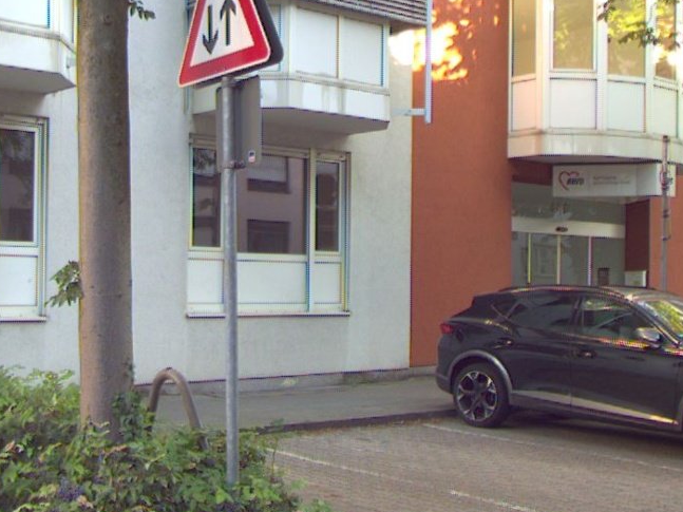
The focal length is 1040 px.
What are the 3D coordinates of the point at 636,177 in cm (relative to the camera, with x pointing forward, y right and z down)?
(1789, 471, -121)

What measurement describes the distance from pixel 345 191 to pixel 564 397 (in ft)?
15.4

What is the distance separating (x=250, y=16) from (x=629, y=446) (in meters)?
6.80

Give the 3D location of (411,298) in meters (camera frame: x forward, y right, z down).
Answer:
(15.79, 1.00, 0.60)

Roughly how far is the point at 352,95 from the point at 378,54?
73 cm

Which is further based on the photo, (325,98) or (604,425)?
(325,98)

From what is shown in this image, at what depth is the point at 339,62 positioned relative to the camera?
12674 millimetres

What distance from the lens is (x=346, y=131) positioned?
14.4m

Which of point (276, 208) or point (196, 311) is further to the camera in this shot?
point (276, 208)

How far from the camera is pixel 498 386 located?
1147 centimetres

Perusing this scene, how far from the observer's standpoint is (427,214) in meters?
16.1

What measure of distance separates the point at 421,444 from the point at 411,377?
478 cm

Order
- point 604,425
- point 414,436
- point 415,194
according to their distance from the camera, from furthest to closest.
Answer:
1. point 415,194
2. point 604,425
3. point 414,436

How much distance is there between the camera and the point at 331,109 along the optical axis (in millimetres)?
12862

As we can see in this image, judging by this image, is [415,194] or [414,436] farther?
[415,194]

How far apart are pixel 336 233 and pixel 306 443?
533 cm

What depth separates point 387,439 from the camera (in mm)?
9943

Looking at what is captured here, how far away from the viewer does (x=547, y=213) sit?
1903 centimetres

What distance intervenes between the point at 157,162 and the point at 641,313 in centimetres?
549

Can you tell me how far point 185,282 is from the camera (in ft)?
41.2

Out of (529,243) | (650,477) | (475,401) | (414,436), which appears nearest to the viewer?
(650,477)

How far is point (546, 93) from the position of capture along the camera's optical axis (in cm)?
1696

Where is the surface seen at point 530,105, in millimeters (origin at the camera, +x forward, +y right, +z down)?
(16940, 2886, -2270)
